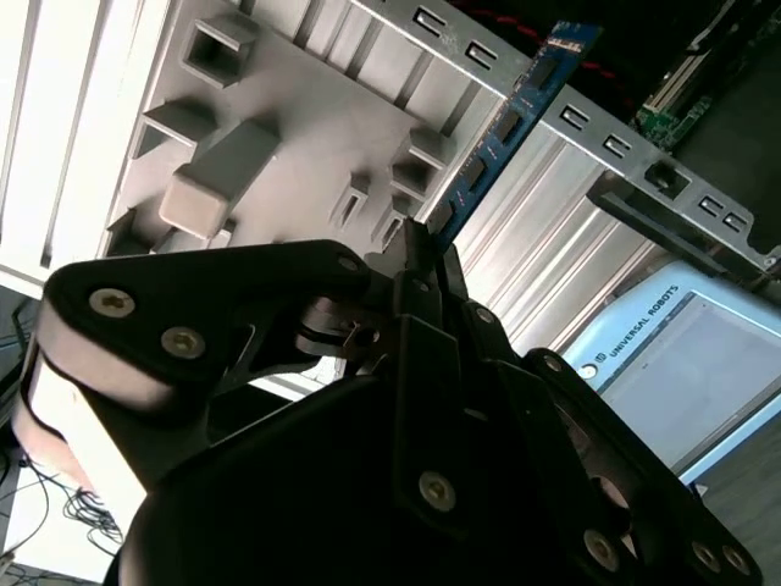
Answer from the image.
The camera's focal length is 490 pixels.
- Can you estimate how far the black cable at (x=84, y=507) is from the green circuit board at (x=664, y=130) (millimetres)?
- The distance separating the green circuit board at (x=664, y=130) and the black cable at (x=84, y=507) is roughly 2043 mm.
